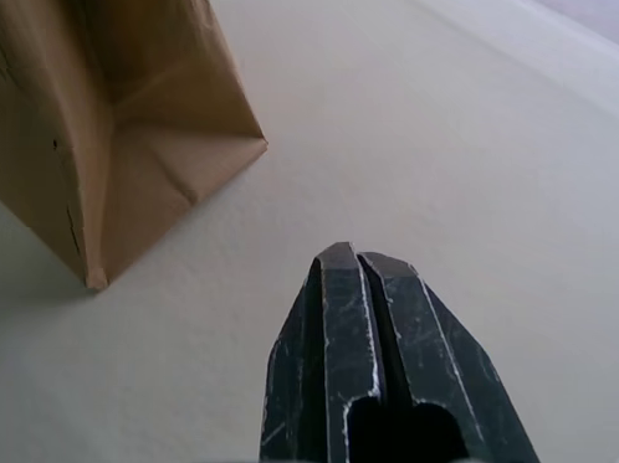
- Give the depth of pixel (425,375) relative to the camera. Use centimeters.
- 6.2 cm.
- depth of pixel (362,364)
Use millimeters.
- Looks like 63 mm.
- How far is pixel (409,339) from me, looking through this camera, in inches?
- It's roughly 2.6 in from the lens.
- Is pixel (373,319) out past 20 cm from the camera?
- Nope
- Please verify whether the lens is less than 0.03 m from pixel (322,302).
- Nope
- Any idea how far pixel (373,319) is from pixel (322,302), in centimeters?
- Looks like 0.8 cm.
